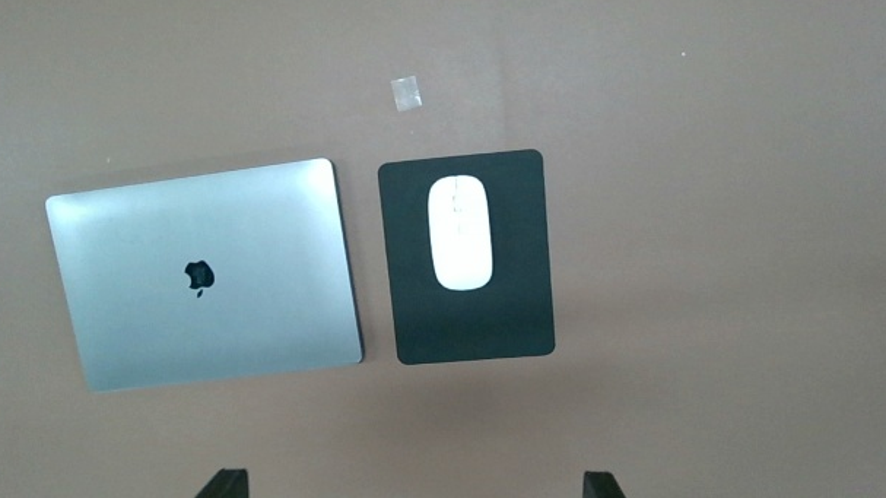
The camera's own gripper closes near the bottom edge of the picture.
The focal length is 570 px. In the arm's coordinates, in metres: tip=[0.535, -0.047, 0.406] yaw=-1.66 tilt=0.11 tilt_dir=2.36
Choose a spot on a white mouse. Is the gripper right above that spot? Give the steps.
White mouse: pixel (460, 232)
Going straight down, the gripper lands at: (471, 261)
Offset right in the image ≈ -0.011 m
Offset up in the image ≈ 0.028 m
Image right, in the arm's axes = (cos(yaw), sin(yaw)) = (cos(-1.66), sin(-1.66)) = (-0.089, -0.996)
Image up, in the arm's axes = (-sin(yaw), cos(yaw)) = (0.996, -0.089)
Move = offset right · image right + offset up · image up = -0.011 · (-0.089, -0.996) + 0.028 · (0.996, -0.089) = (0.029, 0.008) m
Target = tip + move = (0.535, -0.047) + (0.029, 0.008) = (0.564, -0.039) m
Distance to move = √(0.029² + 0.008²) = 0.030 m
Lined up (within 0.02 m)? 0.030 ≥ 0.02, so no
